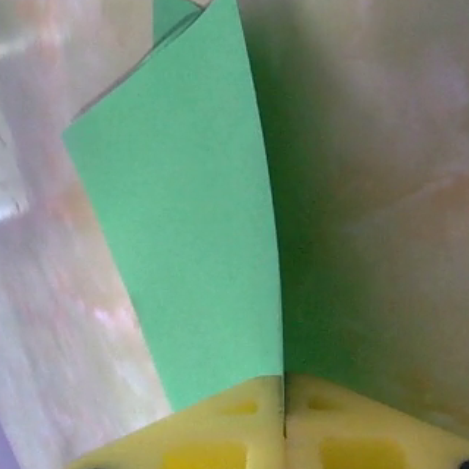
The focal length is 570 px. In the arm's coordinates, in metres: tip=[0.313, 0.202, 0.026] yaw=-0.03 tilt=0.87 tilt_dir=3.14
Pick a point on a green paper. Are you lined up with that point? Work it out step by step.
Green paper: at (169, 151)
Spot straight below the gripper: (342, 360)
Gap right in the image: about -0.048 m
Gap up in the image: about 0.027 m
Image right, in the arm's axes = (cos(yaw), sin(yaw)) = (cos(-0.03), sin(-0.03)) = (1.000, -0.030)
Image up, in the arm's axes = (-sin(yaw), cos(yaw)) = (0.030, 1.000)
Move = gap right * image right + gap up * image up = -0.048 * (1.000, -0.030) + 0.027 * (0.030, 1.000) = (-0.047, 0.028) m
Goal = tip + move = (0.313, 0.202) + (-0.047, 0.028) = (0.266, 0.230) m
Length of the move = sqrt((-0.047)^2 + 0.028^2) = 0.055 m
Lined up (within 0.02 m)? 0.055 >= 0.02, so no
